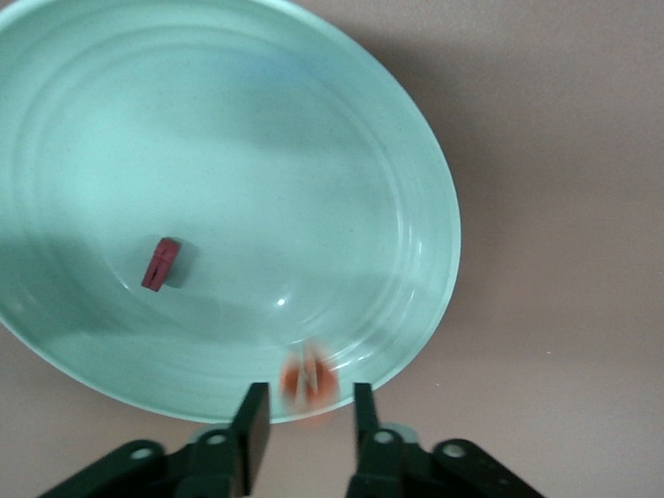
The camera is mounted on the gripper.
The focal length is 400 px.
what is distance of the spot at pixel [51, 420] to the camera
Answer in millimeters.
Around 250 millimetres
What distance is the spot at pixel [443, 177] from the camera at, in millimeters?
Around 143 millimetres
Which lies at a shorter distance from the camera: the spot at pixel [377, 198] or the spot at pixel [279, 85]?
The spot at pixel [279, 85]
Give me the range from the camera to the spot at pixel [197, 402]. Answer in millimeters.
Around 209 millimetres
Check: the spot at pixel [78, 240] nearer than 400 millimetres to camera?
Yes
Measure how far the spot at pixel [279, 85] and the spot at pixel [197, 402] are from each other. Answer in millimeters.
Around 161 millimetres
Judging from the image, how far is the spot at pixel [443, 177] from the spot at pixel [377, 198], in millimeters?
Around 31 millimetres
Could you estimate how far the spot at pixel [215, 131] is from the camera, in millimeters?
Around 153 millimetres
